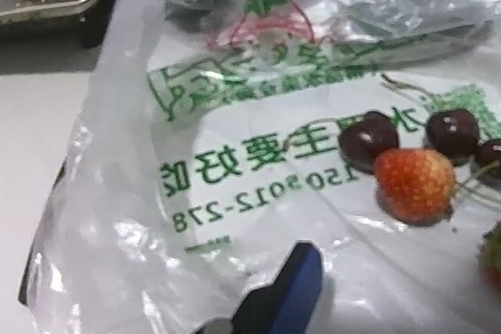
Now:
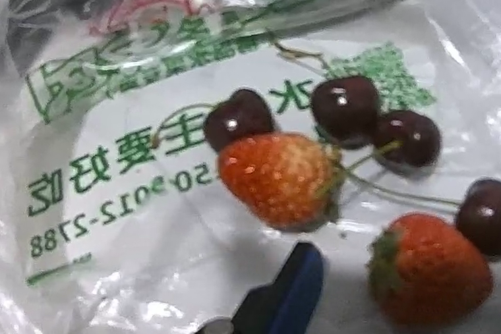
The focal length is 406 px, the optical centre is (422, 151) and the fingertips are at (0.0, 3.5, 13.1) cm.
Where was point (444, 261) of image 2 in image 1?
out of view
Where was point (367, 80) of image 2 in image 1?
[469, 113]
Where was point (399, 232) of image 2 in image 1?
out of view
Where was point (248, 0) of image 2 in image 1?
[364, 36]
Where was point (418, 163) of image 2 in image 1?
out of view
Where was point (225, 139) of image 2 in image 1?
[361, 149]
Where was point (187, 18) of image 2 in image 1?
[305, 45]
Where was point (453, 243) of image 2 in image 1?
out of view
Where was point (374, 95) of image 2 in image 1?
[474, 126]
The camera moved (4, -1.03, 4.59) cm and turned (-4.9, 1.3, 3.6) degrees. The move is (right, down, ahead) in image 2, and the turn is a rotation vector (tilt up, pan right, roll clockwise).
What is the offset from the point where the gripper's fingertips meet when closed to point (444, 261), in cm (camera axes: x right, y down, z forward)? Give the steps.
In image 1: out of view, so can't triangulate
Depth: about 10.7 cm
Right of the camera = (x - centre x) * depth / focal length = (444 - 422) * 10.7 / 406 = 0.6 cm
Down from the camera = (y - centre y) * depth / focal length = (261 - 151) * 10.7 / 406 = 2.9 cm
Offset = (right, down, depth) - fingertips = (0.6, 2.9, 10.7) - (0.0, 3.5, 13.1) = (0.6, -0.6, -2.4) cm
Is that point where the fingertips would close? maybe
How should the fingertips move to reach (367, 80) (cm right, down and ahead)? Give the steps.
In image 1: (469, 113)
Lens distortion: small
With the camera's turn undone = (469, 113) rotated by (4.9, -1.3, -3.6) degrees = (457, 75)
Parallax in x = 457 - 367 = 90 px
Pixels from centre = 457 - 422 = 35 px
Depth = (focal length * move right - pixels from centre * move ahead) / parallax = (406 * 4 - 35 * 4.59) / 90 = (1624 - 160.65) / 90 = 1463.35 / 90 = 16.3 cm
Right of the camera = (x - centre x) * depth / focal length = (367 - 422) * 16.3 / 406 = -2.2 cm
Down from the camera = (y - centre y) * depth / focal length = (80 - 151) * 16.3 / 406 = -2.9 cm
Offset = (right, down, depth) - fingertips = (-2.2, -2.9, 16.3) - (0.0, 3.5, 13.1) = (-2.2, -6.4, 3.2) cm
Is that point where the fingertips would close? no
